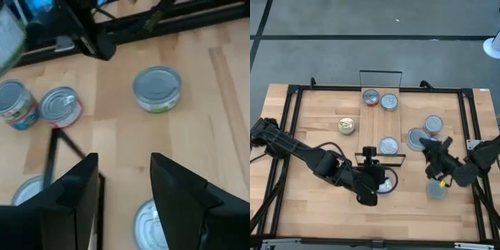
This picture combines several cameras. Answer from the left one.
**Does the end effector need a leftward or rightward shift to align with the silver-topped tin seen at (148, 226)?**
right

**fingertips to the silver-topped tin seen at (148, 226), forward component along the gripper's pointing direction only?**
5.4 inches

